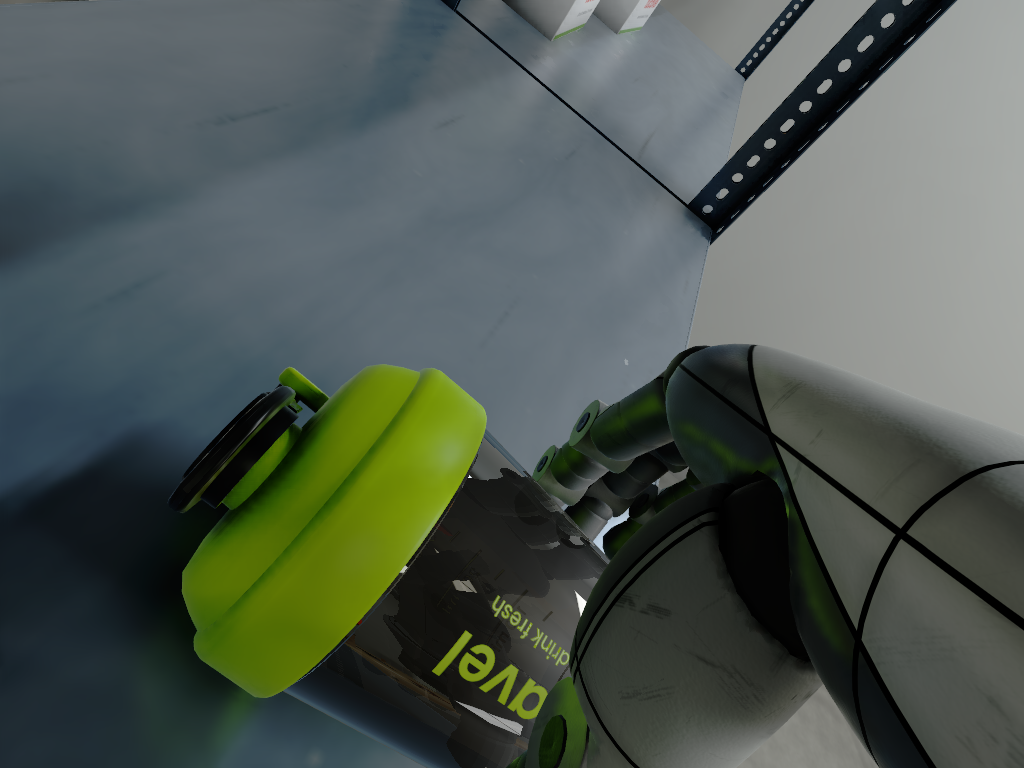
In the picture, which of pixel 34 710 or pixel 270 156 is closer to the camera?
pixel 34 710

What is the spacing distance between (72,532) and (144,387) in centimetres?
5.5

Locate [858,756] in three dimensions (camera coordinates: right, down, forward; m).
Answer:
(1.264, 1.359, 2.178)

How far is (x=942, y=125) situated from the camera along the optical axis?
1.631 metres

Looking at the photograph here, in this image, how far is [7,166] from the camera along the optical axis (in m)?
0.230

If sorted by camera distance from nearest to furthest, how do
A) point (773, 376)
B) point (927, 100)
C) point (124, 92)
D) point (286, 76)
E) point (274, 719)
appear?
1. point (773, 376)
2. point (274, 719)
3. point (124, 92)
4. point (286, 76)
5. point (927, 100)

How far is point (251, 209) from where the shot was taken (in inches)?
11.34

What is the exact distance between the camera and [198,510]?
0.193m

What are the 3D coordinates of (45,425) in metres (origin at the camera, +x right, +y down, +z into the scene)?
(-0.143, 0.013, 0.183)

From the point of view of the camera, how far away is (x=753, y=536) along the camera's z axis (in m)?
0.079

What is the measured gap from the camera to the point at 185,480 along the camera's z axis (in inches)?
4.48

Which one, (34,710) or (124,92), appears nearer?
(34,710)

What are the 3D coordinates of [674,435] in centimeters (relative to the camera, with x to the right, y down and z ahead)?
(3.3, 1.0, 12.0)

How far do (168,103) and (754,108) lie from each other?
1.831 meters

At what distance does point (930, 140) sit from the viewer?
1.658 metres

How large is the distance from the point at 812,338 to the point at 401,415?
221.1 cm

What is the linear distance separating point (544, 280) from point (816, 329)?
194.3 centimetres

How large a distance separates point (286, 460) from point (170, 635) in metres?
0.082

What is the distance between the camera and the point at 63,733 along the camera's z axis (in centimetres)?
14.5

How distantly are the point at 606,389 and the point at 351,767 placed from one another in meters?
0.239

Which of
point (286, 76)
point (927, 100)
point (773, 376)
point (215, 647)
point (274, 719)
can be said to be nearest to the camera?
point (773, 376)

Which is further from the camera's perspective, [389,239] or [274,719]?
[389,239]

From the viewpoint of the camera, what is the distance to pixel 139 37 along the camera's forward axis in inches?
12.61
